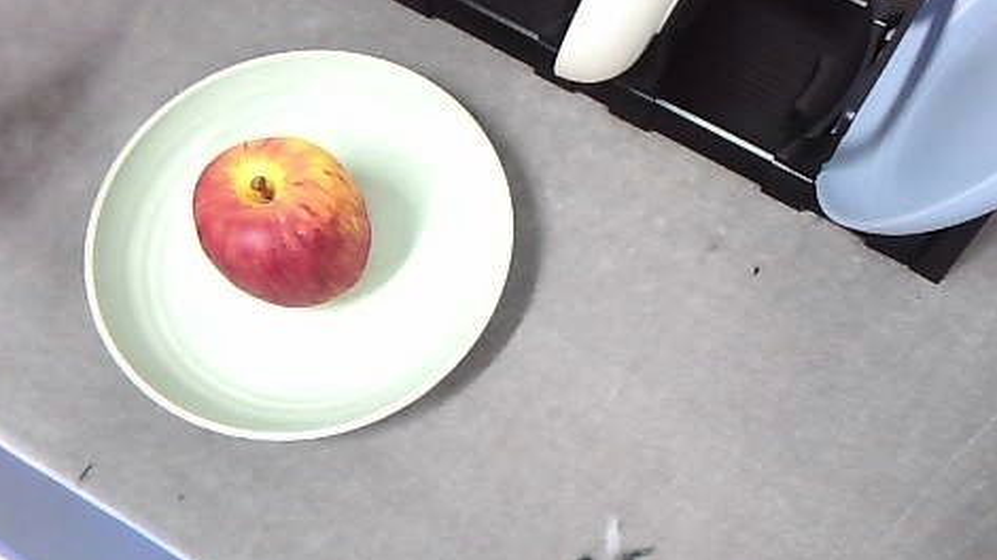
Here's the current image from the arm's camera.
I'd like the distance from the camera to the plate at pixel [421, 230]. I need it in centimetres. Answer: About 46.8cm.
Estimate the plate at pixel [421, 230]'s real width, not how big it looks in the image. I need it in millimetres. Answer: Roughly 196mm.
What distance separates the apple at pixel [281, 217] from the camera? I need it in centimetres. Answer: It's about 40.0cm away.
